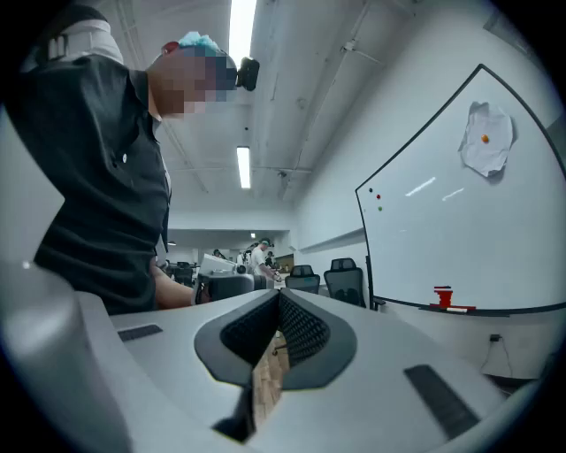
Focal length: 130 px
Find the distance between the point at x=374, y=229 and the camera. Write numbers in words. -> Three feet.
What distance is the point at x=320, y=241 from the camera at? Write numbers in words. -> Eight feet.
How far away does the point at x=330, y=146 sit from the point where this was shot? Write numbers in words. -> Seven feet.
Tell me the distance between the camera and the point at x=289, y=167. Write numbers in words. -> Nine feet.
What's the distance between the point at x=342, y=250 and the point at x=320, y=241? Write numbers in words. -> Two feet.
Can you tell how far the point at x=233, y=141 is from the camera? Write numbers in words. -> Seven feet.
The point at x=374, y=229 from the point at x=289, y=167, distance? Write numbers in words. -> Eight feet.
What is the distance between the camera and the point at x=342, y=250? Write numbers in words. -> Six feet.
